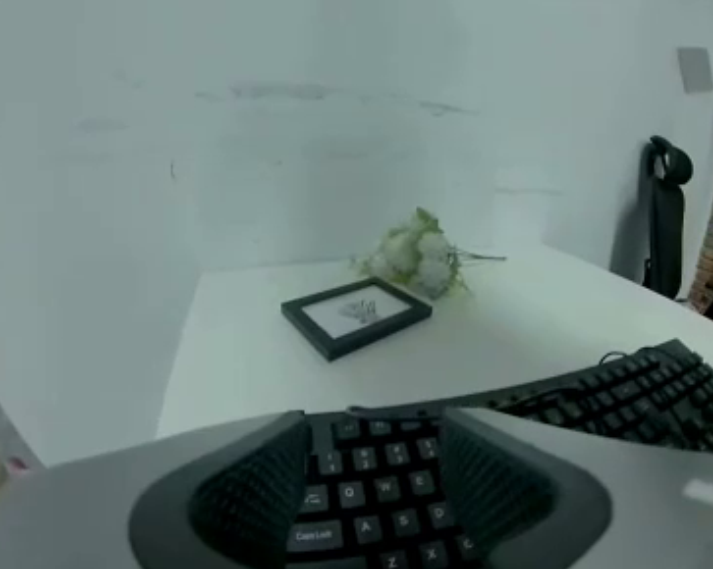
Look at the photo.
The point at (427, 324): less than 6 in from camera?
no

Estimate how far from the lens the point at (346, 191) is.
approximately 19.3 in

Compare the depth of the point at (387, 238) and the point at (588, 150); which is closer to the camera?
the point at (387, 238)

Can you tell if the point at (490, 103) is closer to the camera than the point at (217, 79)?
no

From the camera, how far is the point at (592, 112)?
approximately 23.7 in

